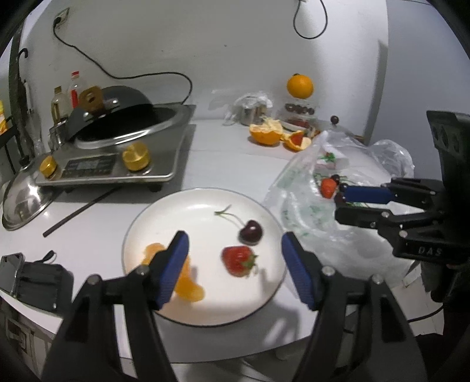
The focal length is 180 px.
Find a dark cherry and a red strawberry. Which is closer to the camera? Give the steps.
Dark cherry: at (250, 235), depth ≈ 20.4 cm
Red strawberry: at (238, 259), depth ≈ 16.8 cm
Depths: 16.8 < 20.4
Closer: red strawberry
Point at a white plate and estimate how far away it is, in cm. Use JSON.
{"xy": [231, 298], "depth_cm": 15.8}
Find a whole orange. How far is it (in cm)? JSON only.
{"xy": [299, 84], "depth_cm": 49.6}
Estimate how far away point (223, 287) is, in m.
0.17
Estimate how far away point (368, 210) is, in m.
0.12
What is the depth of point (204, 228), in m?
0.23
